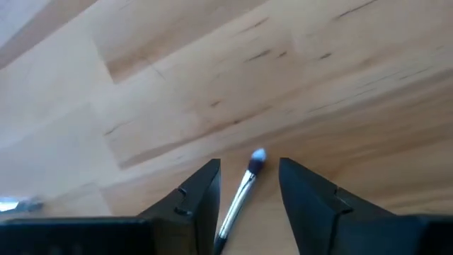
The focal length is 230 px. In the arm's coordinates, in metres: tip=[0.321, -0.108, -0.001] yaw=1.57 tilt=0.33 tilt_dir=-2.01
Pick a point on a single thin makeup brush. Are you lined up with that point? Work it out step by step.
Single thin makeup brush: pixel (243, 185)
Where the gripper would land: (256, 159)
Gap right in the image ≈ -0.006 m
Gap up in the image ≈ -0.015 m
Image right, in the arm's axes = (cos(yaw), sin(yaw)) = (cos(1.57), sin(1.57)) = (0.001, 1.000)
Image up, in the arm's axes = (-sin(yaw), cos(yaw)) = (-1.000, 0.001)
Move = gap right × image right + gap up × image up = -0.006 × (0.001, 1.000) + (-0.015) × (-1.000, 0.001) = (0.015, -0.006) m
Goal = tip + move = (0.321, -0.108) + (0.015, -0.006) = (0.336, -0.114) m
Distance to move = √(0.015² + (-0.006)²) = 0.016 m
Lined up (within 0.02 m)? 0.016 < 0.02, so yes
